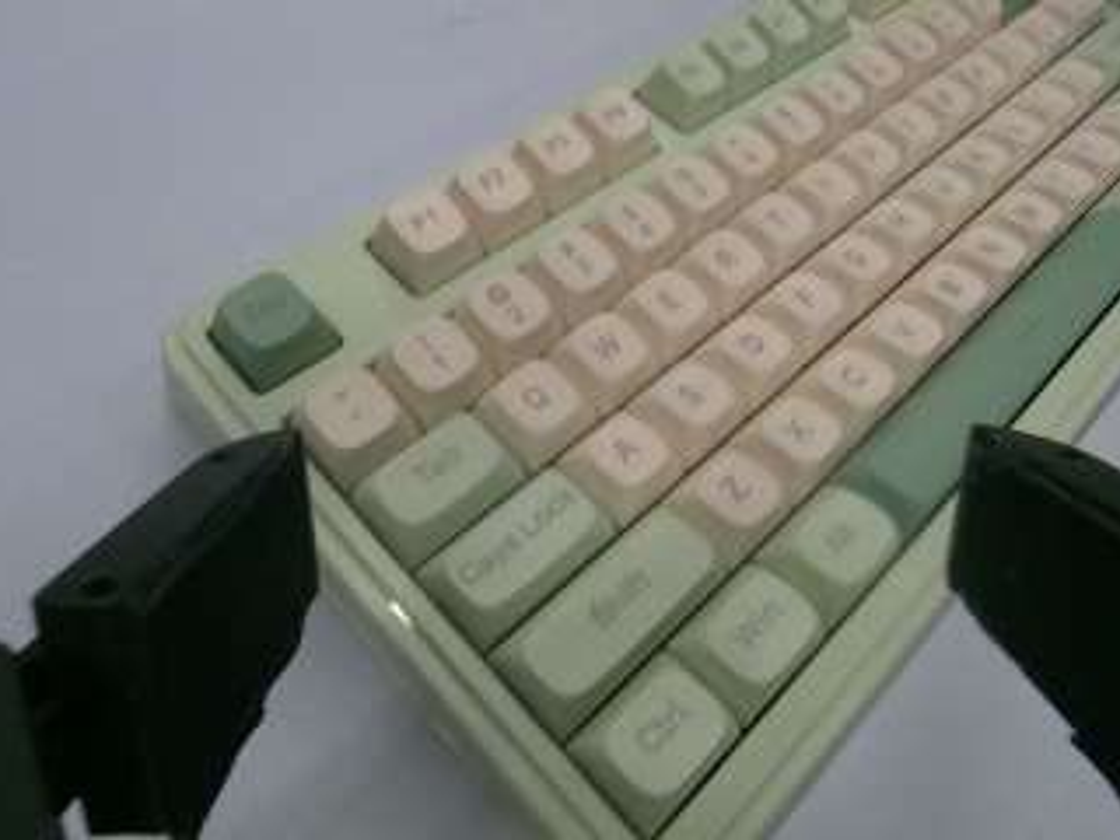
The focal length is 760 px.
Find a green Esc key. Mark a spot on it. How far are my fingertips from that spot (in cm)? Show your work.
Where the fingertips would meet: pixel (618, 471), depth ≈ 11.4 cm
Green Esc key: pixel (271, 334), depth ≈ 14.2 cm
Ahead = object depth − fingertip depth = 14.2 − 11.4 = 2.8 cm
Right of the fingertips ≈ -6.2 cm
Down from the fingertips ≈ -2.4 cm
Total distance = √(ahead² + right² + down²) = √(2.8² + (-6.2)² + (-2.4)²) = 7.2 cm
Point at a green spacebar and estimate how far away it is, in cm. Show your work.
Location: (901, 467)
Edge pixels: (974, 332), (1037, 388)
Span in the image = √((1037 − 974)² + (388 − 332)²) = 84 px
Real span ≈ 1.7 cm
Distance = focal length × real span ÷ span in the image = 760 × 1.7 ÷ 84 = 15.4 cm
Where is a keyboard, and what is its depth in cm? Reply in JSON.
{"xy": [631, 362], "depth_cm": 15.1}
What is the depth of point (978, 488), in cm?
8.8
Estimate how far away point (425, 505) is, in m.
0.131
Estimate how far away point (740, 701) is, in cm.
12.0
